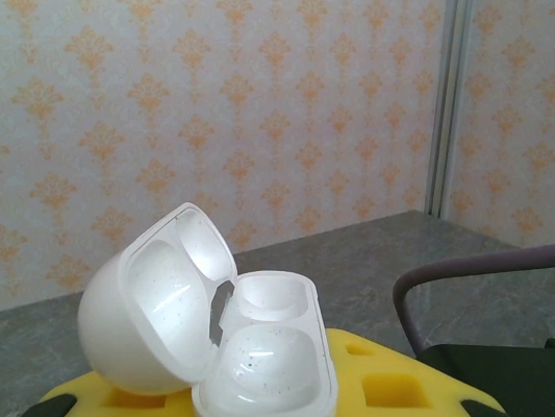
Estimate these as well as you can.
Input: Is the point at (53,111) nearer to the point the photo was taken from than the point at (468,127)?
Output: Yes.
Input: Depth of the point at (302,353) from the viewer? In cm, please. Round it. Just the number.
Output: 7
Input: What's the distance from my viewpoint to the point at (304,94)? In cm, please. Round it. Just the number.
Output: 72
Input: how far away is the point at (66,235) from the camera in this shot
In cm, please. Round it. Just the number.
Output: 58
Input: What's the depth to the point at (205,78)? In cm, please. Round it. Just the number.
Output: 62
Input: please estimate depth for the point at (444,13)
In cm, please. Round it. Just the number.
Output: 84
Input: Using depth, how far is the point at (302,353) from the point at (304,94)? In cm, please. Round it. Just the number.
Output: 69
